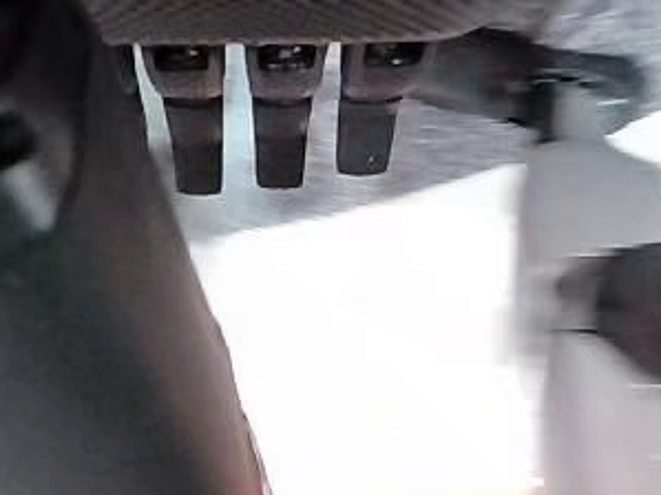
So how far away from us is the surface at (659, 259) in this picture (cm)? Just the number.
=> 34.9
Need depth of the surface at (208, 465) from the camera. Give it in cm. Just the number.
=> 8.0
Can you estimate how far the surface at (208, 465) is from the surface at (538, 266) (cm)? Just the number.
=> 30.5
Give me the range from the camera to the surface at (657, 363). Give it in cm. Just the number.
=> 32.0
